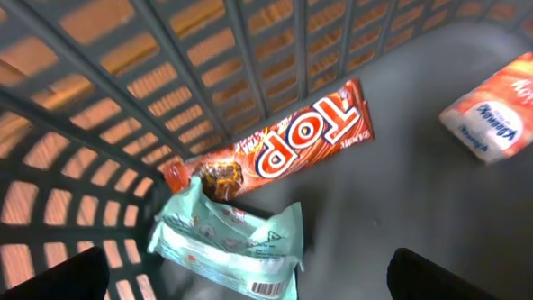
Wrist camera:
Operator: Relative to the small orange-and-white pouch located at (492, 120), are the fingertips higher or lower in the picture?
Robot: Lower
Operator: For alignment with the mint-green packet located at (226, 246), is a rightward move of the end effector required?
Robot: No
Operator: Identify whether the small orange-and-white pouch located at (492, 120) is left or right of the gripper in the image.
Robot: Right
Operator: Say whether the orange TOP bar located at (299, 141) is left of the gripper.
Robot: No
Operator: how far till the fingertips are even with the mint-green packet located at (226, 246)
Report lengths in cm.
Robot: About 8.6 centimetres
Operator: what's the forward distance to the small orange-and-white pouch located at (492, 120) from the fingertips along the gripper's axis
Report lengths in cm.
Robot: About 13.8 centimetres
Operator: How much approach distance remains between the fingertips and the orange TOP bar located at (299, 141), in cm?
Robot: About 14.3 centimetres
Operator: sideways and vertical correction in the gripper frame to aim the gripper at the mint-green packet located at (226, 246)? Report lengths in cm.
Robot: Left by 1.4 centimetres and down by 7.1 centimetres
